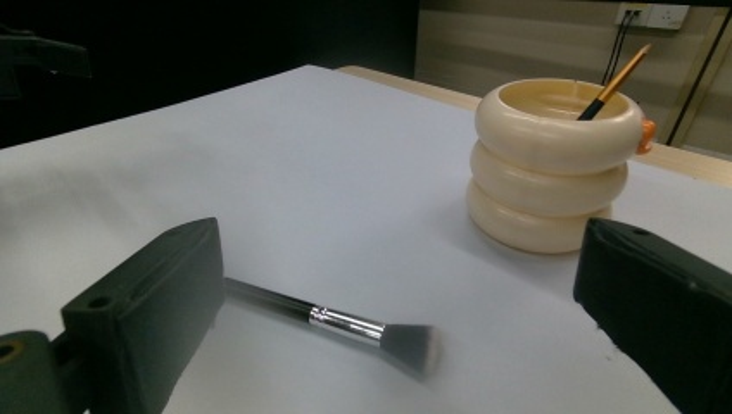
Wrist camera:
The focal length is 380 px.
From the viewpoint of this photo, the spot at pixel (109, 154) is 438 mm away.
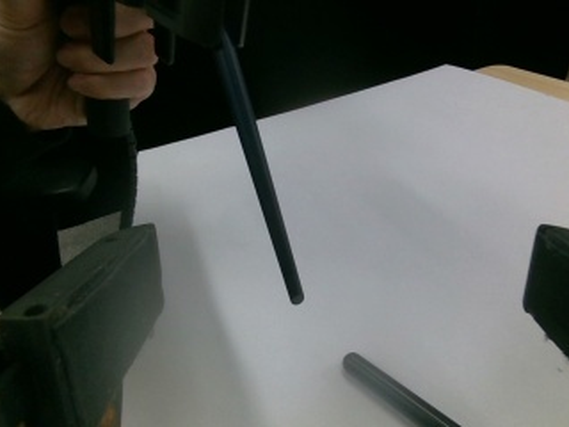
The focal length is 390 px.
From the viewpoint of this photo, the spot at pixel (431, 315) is 236 mm away.
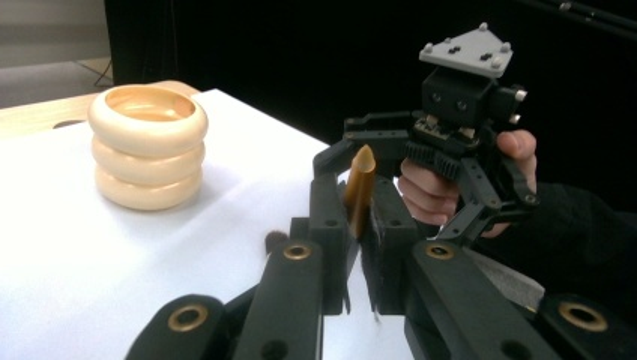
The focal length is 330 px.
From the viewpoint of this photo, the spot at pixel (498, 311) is 55 mm away.
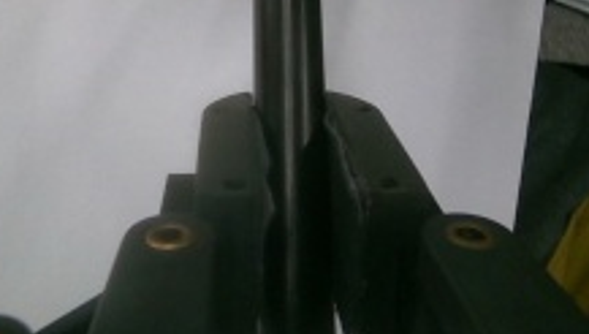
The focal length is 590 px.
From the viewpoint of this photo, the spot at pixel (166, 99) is 198 mm away.
